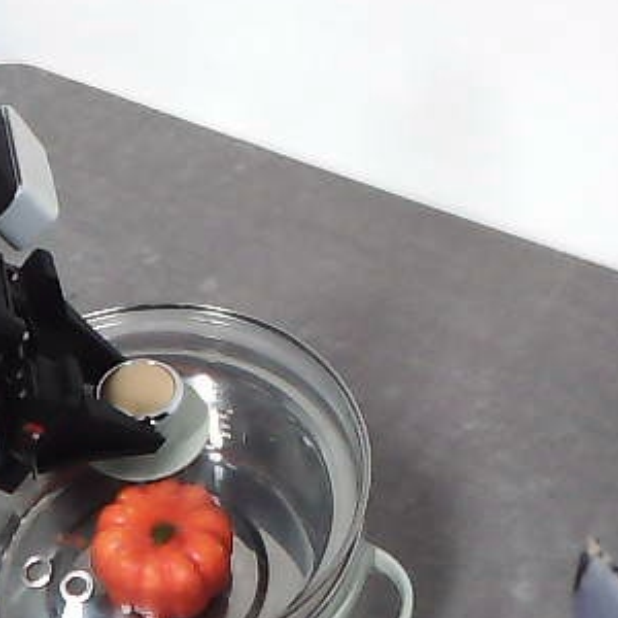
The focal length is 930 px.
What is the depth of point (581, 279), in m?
0.80
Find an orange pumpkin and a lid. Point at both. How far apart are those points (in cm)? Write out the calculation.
Orange pumpkin: at (161, 548), depth: about 51.1 cm
Lid: at (19, 590), depth: about 56.3 cm
Offset in the image plane: about 9.7 cm
Depth offset = 56.3 - 51.1 = 5.2 cm
Distance = sqrt(offset in the image plane^2 + depth offset^2) = sqrt(9.7^2 + 5.2^2) = 11.0 cm
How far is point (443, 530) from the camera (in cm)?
63.8
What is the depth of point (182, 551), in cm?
51.2
